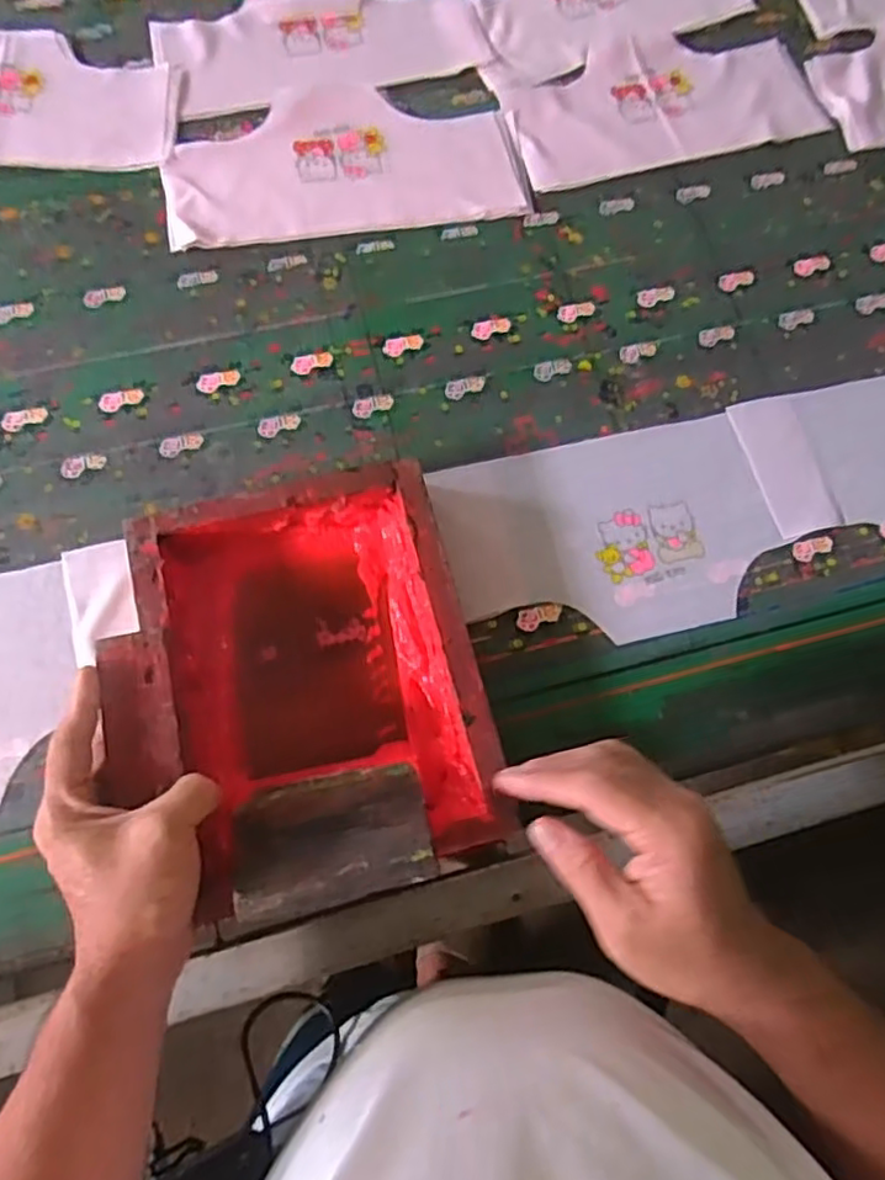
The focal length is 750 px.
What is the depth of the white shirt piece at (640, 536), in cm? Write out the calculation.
Endpoints: (443, 547), (802, 472)
Actual size ≈ 28.2 cm
Apparent size = √((802 - 443)² + (547 - 472)²) = 367 px
Distance = focal length · actual size / apparent size = 750 · 28.2 / 367 = 57.6 cm
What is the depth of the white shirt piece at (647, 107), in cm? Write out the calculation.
Endpoints: (508, 132), (797, 66)
Actual size ≈ 28.5 cm
Apparent size = √((797 - 508)² + (132 - 66)²) = 296 px
Distance = focal length · actual size / apparent size = 750 · 28.5 / 296 = 72.2 cm
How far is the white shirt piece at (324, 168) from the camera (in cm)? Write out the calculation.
Endpoints: (161, 180), (513, 144)
Actual size ≈ 31.8 cm
Apparent size = √((513 - 161)² + (180 - 144)²) = 354 px
Distance = focal length · actual size / apparent size = 750 · 31.8 / 354 = 67.4 cm
